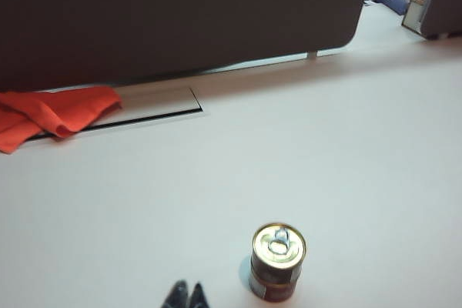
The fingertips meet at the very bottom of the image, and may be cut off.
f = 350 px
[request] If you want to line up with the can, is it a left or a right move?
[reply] right
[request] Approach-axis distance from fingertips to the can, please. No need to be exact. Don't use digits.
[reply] twenty-one centimetres
